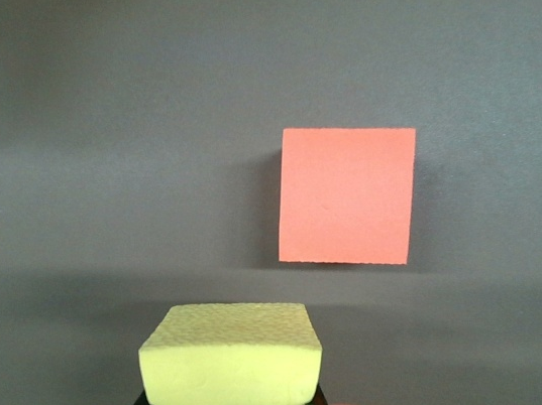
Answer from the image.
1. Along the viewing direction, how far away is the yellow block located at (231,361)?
Approximately 11.8 centimeters.
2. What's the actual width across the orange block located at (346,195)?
Approximately 6.1 centimeters.
